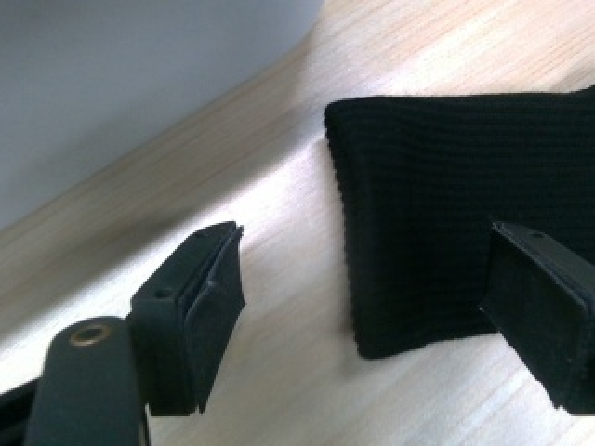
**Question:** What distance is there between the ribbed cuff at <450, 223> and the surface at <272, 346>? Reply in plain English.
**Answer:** Taking depth into account, the ribbed cuff at <450, 223> and the surface at <272, 346> are 0.065 m apart.

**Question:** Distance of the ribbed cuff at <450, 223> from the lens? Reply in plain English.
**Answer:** The ribbed cuff at <450, 223> appears at a camera distance of 0.122 m.

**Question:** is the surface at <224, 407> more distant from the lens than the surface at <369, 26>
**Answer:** no

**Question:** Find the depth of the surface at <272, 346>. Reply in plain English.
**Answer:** By my estimate, the surface at <272, 346> is 0.117 m from the camera.

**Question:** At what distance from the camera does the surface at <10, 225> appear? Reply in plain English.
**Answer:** The distance between the lens and the surface at <10, 225> is 0.117 m.

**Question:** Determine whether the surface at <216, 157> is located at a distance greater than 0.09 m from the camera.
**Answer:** yes

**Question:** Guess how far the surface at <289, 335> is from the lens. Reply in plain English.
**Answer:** The depth at the surface at <289, 335> is 0.118 m.

